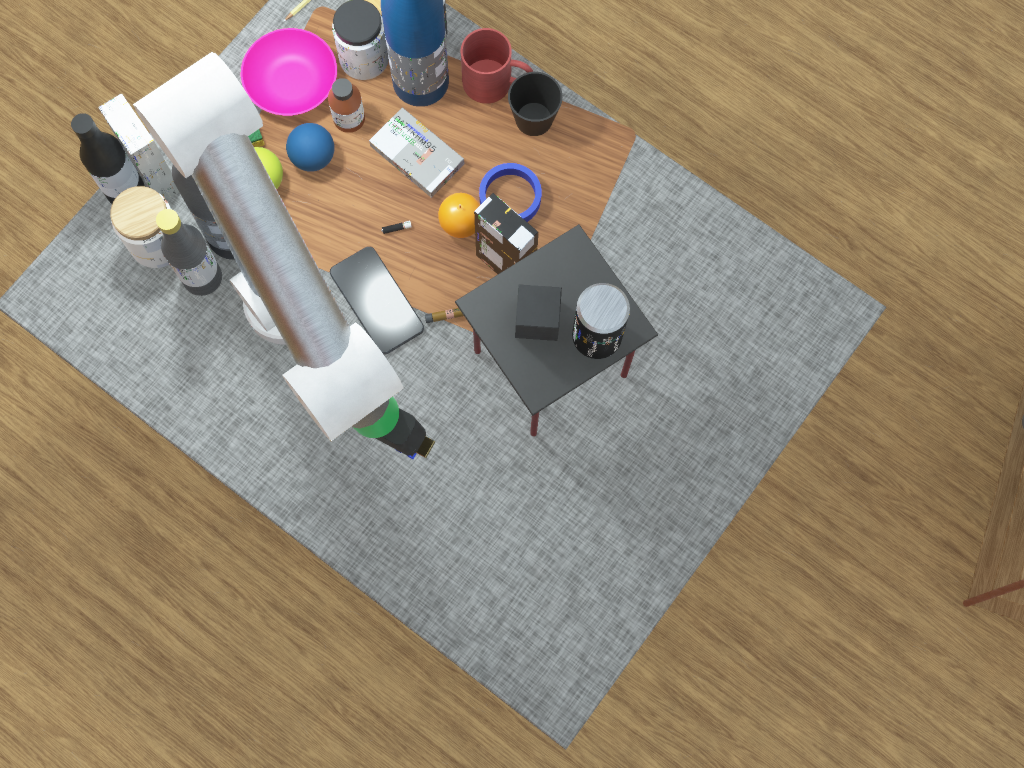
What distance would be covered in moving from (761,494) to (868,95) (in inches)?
34.00

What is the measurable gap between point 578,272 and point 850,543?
1.03 meters

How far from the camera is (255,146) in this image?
2.17m

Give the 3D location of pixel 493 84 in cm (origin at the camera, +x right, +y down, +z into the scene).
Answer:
(-2.8, -45.2, 214.2)

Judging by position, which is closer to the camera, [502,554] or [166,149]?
[166,149]

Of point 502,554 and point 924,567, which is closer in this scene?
point 502,554

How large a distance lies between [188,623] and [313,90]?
102.2 centimetres

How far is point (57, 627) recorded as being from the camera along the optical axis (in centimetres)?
260.0

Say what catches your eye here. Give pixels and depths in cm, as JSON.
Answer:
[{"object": "cup", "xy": [534, 102], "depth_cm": 219.5}, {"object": "can", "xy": [600, 320], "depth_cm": 175.1}]

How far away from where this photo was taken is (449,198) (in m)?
2.10

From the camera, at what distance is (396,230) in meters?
2.14

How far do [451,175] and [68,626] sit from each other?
1138mm

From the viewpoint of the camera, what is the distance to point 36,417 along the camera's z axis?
2703 mm

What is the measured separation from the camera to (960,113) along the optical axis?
288.3 centimetres

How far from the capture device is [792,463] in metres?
2.69

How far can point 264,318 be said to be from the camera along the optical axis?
1.98m

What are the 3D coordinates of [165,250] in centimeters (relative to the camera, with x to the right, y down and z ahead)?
(-48.1, -18.5, 197.1)
